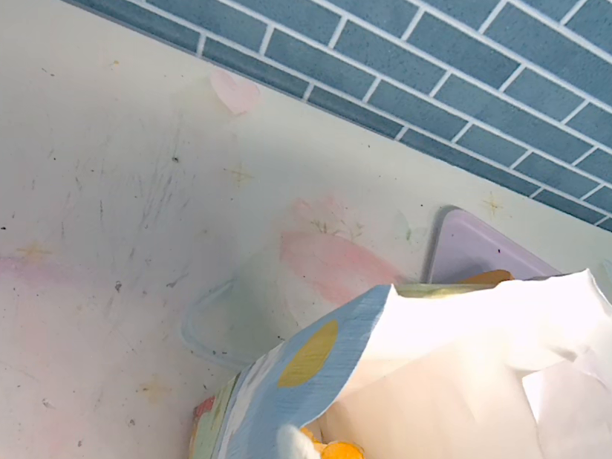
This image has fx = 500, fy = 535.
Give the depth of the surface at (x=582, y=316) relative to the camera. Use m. The surface at (x=582, y=316) sits about 0.206 meters away.
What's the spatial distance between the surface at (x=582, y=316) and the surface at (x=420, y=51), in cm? About 40.0 centimeters, straight-line.
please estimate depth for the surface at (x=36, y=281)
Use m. Depth: 0.393 meters.
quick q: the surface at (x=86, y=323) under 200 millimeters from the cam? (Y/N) N.
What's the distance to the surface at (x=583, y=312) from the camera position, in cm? Estimated at 20.6 centimeters.
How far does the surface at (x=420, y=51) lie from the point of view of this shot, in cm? I'd say 55.4 centimeters.
